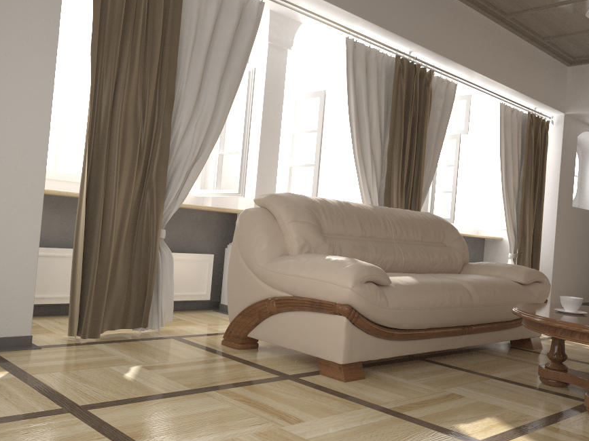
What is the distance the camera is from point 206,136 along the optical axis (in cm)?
387

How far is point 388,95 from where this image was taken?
502 cm

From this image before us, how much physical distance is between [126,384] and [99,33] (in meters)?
1.90

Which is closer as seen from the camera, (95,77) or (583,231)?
(95,77)

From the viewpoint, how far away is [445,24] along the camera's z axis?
522 cm

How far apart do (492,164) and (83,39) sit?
208 inches

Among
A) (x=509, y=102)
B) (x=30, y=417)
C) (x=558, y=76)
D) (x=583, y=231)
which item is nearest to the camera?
(x=30, y=417)

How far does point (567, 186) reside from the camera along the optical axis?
7084mm

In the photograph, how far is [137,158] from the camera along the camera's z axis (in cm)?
343

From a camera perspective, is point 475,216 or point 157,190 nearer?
point 157,190

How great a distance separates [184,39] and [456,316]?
7.53ft

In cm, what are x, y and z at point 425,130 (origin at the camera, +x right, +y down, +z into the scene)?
(115, -79, 523)

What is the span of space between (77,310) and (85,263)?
0.25 metres

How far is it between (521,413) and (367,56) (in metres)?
3.21

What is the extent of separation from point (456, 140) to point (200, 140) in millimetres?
3234

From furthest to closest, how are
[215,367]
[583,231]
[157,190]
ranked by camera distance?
1. [583,231]
2. [157,190]
3. [215,367]

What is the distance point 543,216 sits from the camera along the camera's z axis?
7.04 meters

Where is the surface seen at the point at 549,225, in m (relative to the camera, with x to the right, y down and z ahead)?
(2.99, 0.06, 6.98)

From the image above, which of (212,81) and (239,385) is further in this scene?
(212,81)

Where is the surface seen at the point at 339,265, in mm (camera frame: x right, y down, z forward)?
(215, 216, 2875)

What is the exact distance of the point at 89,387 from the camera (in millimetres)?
2388

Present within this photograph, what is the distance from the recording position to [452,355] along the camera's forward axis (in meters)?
3.64

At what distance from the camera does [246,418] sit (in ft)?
7.04
